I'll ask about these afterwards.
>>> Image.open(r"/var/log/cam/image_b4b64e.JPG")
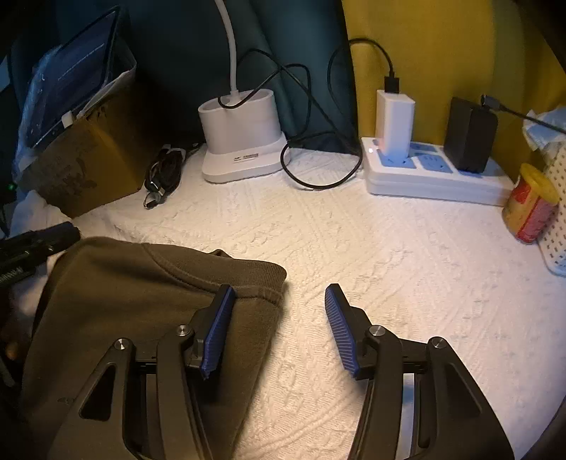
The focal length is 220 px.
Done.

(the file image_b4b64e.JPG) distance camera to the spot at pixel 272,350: 11.0 cm
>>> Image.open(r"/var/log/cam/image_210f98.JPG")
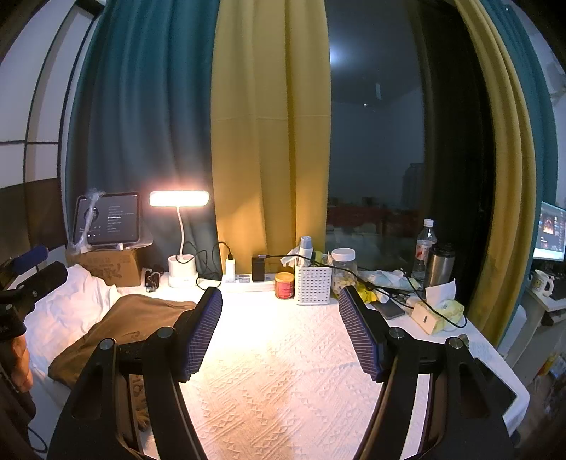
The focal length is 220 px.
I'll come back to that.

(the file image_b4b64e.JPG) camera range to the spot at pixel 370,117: 18.8 cm
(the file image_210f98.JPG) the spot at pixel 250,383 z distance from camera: 30.9 cm
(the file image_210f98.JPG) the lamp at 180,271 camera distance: 64.2 cm
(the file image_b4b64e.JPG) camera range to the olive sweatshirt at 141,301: 12.0 cm
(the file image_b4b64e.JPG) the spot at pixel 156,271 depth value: 12.9 cm
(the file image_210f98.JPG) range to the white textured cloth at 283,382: 31.4 cm
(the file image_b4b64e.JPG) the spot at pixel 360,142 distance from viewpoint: 20.7 cm
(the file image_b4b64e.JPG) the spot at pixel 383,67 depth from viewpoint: 14.2 cm
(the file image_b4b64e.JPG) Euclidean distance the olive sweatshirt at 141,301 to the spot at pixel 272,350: 9.2 cm
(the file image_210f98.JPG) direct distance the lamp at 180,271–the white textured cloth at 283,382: 48.1 cm
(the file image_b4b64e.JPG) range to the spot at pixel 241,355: 9.7 cm
